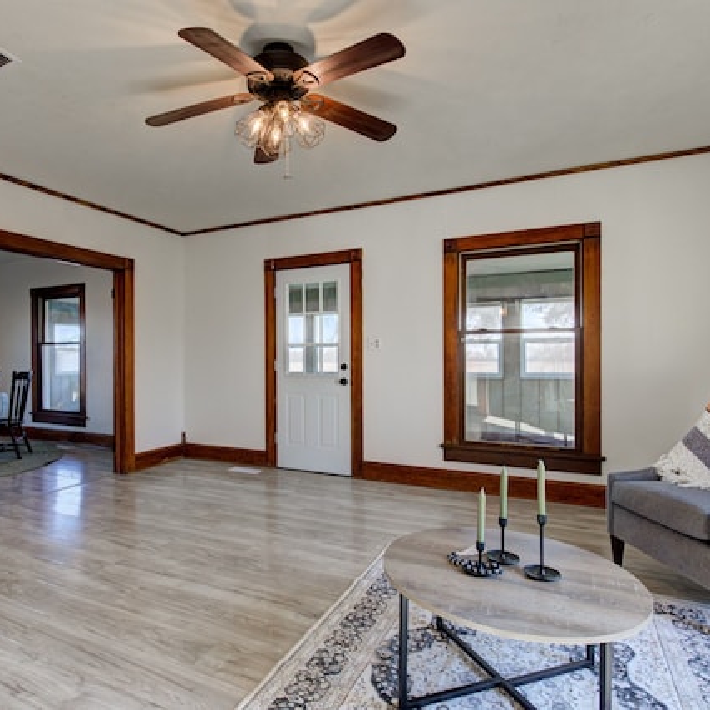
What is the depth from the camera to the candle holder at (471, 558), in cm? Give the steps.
Edge pixels: (447, 555), (501, 571)
True size across the line of sight ~ 19.9 cm
Apparent size = sqrt((501 - 447)**2 + (571 - 555)**2) = 56 px
Focal length ~ 500 px
Distance = focal length * true size / apparent size = 500 * 19.9 / 56 = 177.7 cm
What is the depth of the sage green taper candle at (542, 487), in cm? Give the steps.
Edge pixels: (541, 459), (541, 522)
True size across the line of sight ~ 21.0 cm
Apparent size = 522 - 459 = 63 px
Distance = focal length * true size / apparent size = 500 * 21.0 / 63 = 166.7 cm
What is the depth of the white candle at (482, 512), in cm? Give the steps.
Edge pixels: (482, 488), (480, 544)
True size across the line of sight ~ 19.5 cm
Apparent size = sqrt((482 - 480)**2 + (544 - 488)**2) = 56 px
Distance = focal length * true size / apparent size = 500 * 19.5 / 56 = 174.1 cm
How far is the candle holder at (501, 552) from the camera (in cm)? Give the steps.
Edge pixels: (498, 518), (513, 566)
True size across the line of sight ~ 18.4 cm
Apparent size = sqrt((513 - 498)**2 + (566 - 518)**2) = 50 px
Distance = focal length * true size / apparent size = 500 * 18.4 / 50 = 184.0 cm
